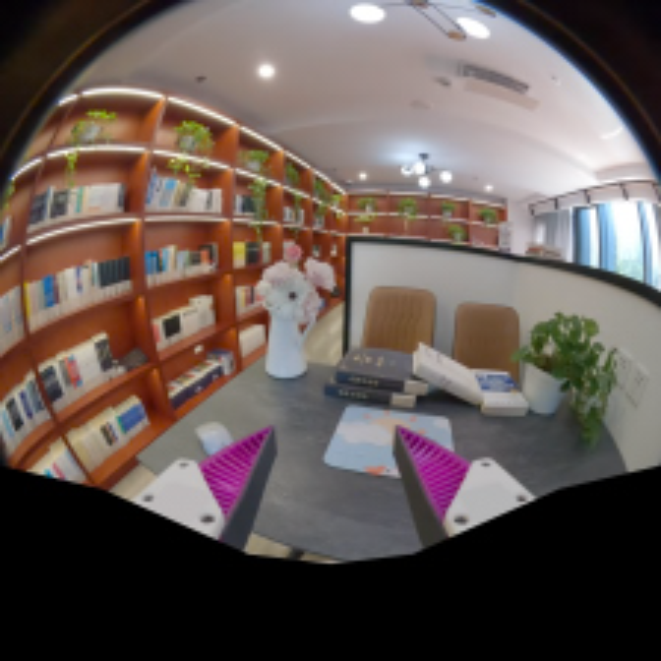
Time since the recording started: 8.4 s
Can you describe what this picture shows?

A two-fingered gripper reaches toward a dark grey table holding books, a white vase of flowers, a mouse, a colourful mat and a potted plant, in a room lined with lit bookshelves.

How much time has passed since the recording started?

8.4 s

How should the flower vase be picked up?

Gently, keeping it upright

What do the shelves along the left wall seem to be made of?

Reddish-brown wood

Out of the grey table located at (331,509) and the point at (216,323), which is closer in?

the grey table located at (331,509)

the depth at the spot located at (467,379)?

0.622 meters

